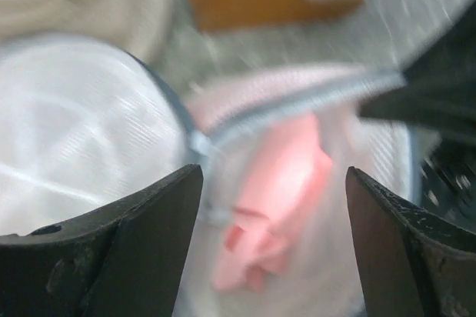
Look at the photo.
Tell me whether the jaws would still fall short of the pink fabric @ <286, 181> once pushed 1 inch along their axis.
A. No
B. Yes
B
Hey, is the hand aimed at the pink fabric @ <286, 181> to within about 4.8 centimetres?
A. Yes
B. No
B
